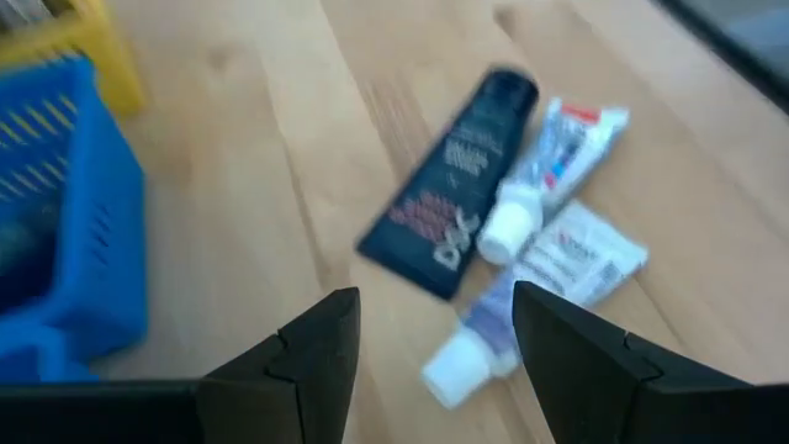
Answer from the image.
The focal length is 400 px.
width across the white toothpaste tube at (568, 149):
2.4 centimeters.
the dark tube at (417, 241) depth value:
16.4 centimeters.
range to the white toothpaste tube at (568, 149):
16.6 centimeters.
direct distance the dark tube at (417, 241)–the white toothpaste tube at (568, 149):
7.4 centimeters.
